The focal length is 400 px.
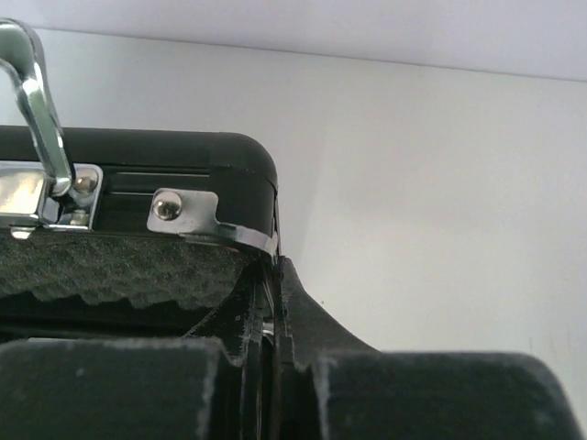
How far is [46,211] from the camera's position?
0.102m

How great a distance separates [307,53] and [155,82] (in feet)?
0.520

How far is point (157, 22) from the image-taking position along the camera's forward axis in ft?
1.311

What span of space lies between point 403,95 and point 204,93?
0.193 m

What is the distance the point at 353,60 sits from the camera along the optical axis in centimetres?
40.2

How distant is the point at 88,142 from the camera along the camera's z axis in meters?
0.115

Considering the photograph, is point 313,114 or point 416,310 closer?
point 416,310

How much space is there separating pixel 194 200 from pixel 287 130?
0.913 ft

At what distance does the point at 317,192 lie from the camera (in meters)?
0.350

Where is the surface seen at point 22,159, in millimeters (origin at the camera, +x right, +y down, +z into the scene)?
(-79, -18, 110)

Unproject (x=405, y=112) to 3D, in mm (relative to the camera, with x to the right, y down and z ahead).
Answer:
(106, -102, 380)

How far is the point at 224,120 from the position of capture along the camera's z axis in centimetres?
37.6

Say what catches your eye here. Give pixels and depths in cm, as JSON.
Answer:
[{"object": "silver latch", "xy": [19, 192], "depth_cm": 10.2}]

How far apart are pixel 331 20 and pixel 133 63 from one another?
8.09 inches

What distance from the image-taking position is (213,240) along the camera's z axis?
10.6cm

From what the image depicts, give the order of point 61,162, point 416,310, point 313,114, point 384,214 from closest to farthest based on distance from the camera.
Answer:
1. point 61,162
2. point 416,310
3. point 384,214
4. point 313,114

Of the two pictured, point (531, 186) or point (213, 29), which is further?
point (213, 29)

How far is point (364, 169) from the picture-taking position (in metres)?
0.358
